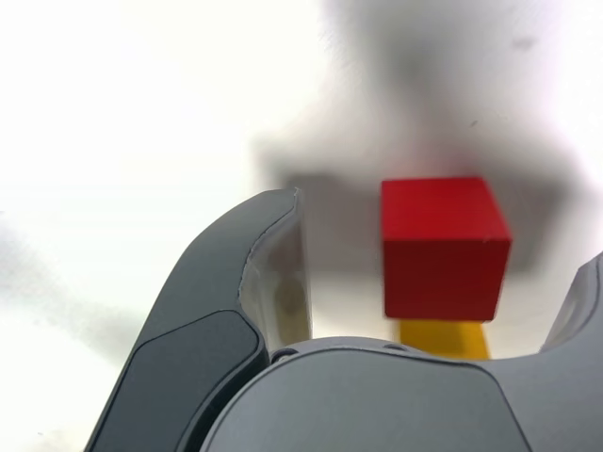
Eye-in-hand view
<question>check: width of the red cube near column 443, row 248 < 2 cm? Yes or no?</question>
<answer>No</answer>
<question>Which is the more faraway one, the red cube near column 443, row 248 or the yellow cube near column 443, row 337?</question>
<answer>The yellow cube sits farther back.</answer>
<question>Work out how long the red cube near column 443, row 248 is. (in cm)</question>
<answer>It's 5.4 cm long.</answer>
